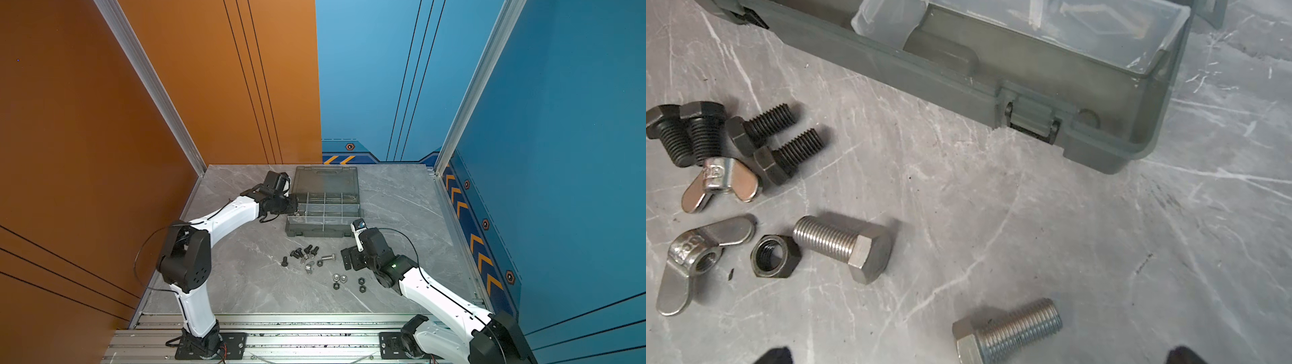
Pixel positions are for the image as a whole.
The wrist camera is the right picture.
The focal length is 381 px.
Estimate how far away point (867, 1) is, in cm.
18.8
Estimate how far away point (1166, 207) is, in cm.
20.1
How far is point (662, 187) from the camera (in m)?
0.230
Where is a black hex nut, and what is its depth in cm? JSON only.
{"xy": [774, 255], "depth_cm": 20.8}
